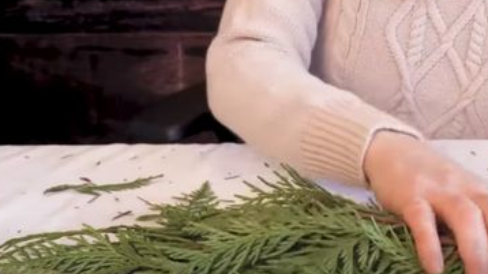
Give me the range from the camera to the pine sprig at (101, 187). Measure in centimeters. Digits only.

114

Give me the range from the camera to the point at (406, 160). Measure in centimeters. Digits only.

106

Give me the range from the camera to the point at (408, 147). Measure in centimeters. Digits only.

108

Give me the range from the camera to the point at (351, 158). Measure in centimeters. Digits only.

114

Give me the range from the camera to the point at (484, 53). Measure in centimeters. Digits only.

141

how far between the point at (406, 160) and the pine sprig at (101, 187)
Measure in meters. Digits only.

0.28

